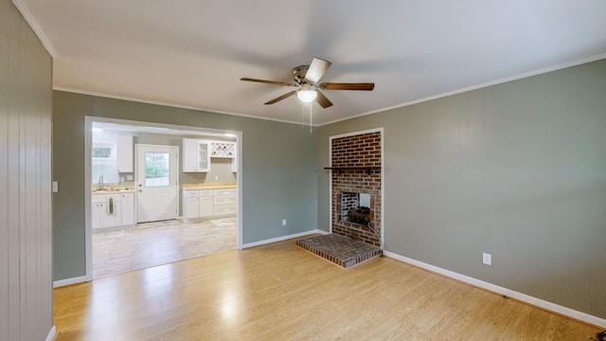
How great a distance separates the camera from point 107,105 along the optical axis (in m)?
3.08

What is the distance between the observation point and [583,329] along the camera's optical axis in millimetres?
2051

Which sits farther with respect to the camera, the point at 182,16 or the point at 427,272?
the point at 427,272

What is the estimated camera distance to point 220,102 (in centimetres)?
345

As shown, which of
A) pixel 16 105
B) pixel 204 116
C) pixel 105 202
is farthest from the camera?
pixel 105 202

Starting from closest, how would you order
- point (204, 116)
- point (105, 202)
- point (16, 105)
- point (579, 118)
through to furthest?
point (16, 105) → point (579, 118) → point (204, 116) → point (105, 202)

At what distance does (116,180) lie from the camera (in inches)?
232

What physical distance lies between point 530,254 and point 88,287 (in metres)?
4.90

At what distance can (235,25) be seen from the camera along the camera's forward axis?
1.63m

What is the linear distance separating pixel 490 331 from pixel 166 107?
15.0ft

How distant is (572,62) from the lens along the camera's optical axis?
85.7 inches

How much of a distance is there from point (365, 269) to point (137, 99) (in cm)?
392

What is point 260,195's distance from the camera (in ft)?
14.4

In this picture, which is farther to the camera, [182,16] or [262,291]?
[262,291]

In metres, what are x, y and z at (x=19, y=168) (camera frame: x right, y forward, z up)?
(-1.70, 1.42, 0.01)

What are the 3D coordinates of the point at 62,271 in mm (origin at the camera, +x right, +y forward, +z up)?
(-2865, 2820, -1204)

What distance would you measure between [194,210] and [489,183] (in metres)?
6.13

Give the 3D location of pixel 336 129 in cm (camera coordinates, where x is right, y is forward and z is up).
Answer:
(67, 470, 82)

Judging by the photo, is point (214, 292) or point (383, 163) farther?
point (383, 163)

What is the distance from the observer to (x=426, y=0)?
55.1 inches

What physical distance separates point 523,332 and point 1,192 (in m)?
3.78

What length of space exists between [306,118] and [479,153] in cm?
284

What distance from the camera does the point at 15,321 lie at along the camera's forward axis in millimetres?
1362
